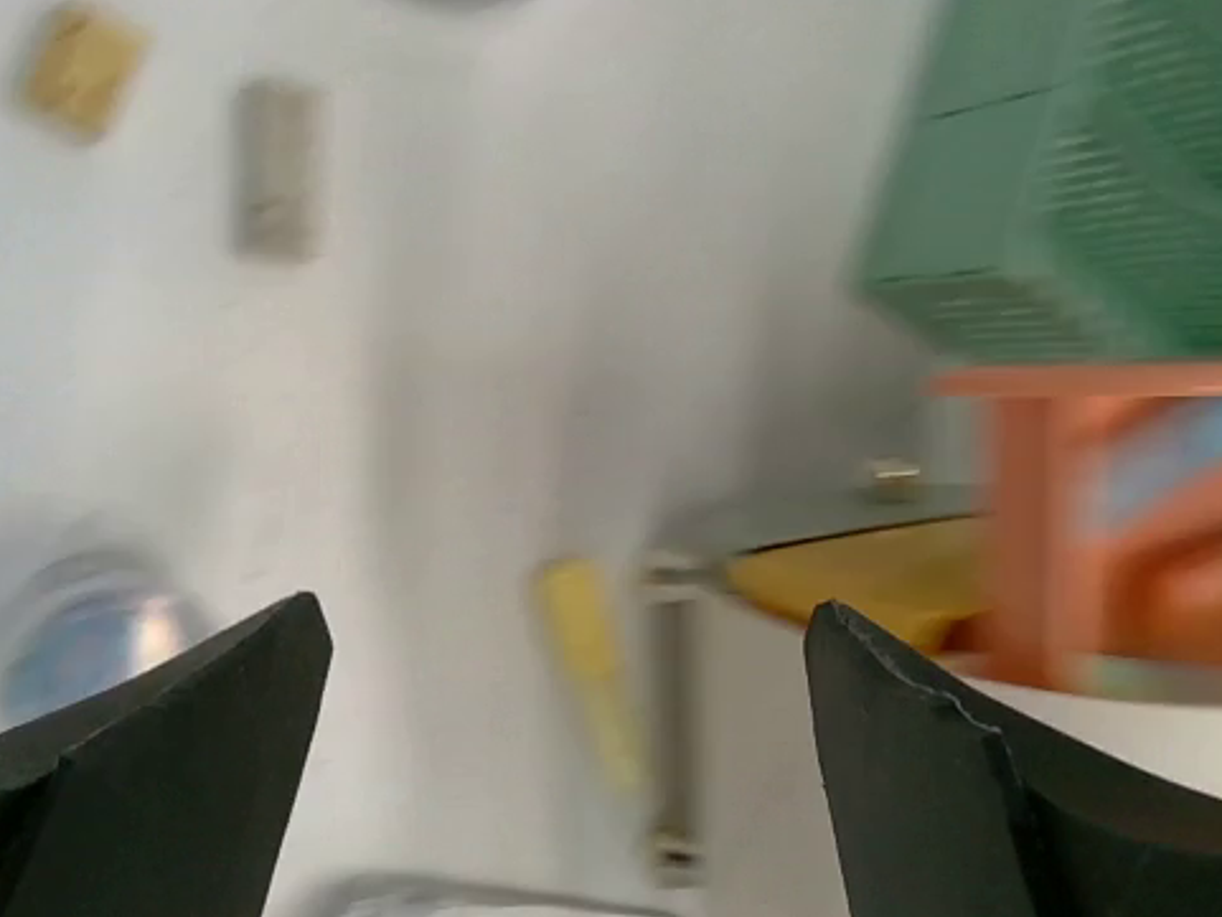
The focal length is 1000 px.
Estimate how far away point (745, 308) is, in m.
0.428
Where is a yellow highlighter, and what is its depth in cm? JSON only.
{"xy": [593, 664], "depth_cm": 39.2}
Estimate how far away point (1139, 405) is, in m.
0.258
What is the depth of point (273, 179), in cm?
31.6
